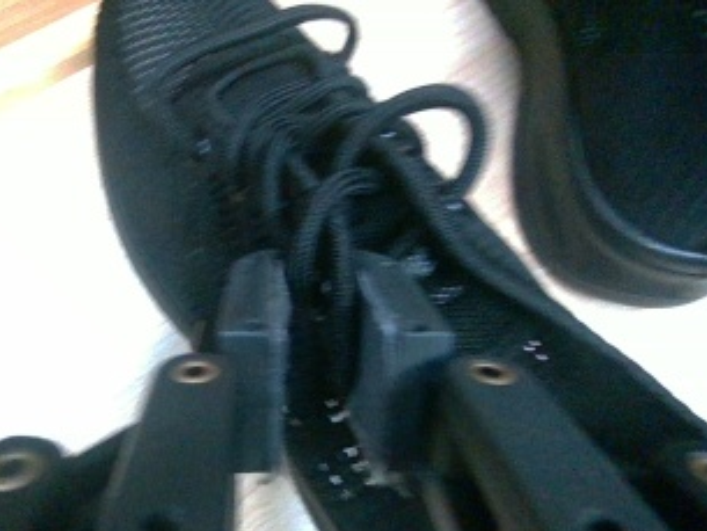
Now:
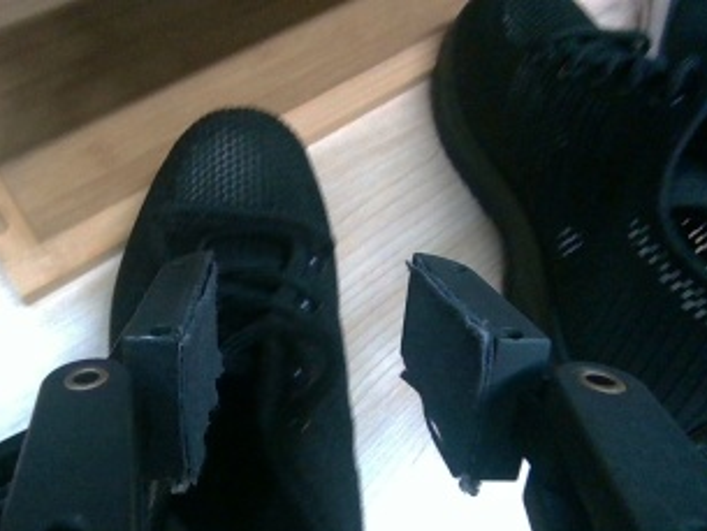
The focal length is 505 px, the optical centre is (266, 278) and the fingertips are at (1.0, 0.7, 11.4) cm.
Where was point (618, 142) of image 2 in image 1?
out of view
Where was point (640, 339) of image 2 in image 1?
[674, 125]
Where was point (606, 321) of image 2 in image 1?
[633, 112]
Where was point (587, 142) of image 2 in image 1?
out of view
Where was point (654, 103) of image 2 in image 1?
out of view
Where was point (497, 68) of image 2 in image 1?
out of view
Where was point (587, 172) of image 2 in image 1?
out of view
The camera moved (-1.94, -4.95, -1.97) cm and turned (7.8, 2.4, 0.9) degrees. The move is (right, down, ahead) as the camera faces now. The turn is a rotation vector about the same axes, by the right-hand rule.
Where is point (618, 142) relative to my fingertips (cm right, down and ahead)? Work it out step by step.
Match in image 1: out of view, so can't triangulate
Depth: about 19.0 cm
Right of the camera: about 13.4 cm
Down from the camera: about -5.2 cm
From the fingertips = (right, down, depth) - fingertips = (13.4, -5.2, 19.0) - (1.0, 0.7, 11.4) = (12.4, -5.9, 7.6) cm
If I closed now, would that point be between the fingertips? no
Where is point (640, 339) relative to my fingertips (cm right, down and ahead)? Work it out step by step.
Match in image 1: (674, 125)
Lens distortion: small
With the camera's turn undone = (674, 125) rotated by (-7.8, -2.4, -0.9) degrees = (627, 195)
Parallax in y = 195 - 339 = -144 px
Pixels from centre = 195 - 278 = -83 px
Depth = (focal length * move down - pixels from centre * move ahead) / parallax = (505 * (-4.95) - (-83) * (-1.97)) / (-144) = (-2499.75 - 163.51) / (-144) = -2663.26 / (-144) = 18.5 cm
Right of the camera: about 13.9 cm
Down from the camera: about 2.3 cm
From the fingertips = (right, down, depth) - fingertips = (13.9, 2.3, 18.5) - (1.0, 0.7, 11.4) = (12.9, 1.6, 7.1) cm
If I closed now, would that point be between the fingertips? no
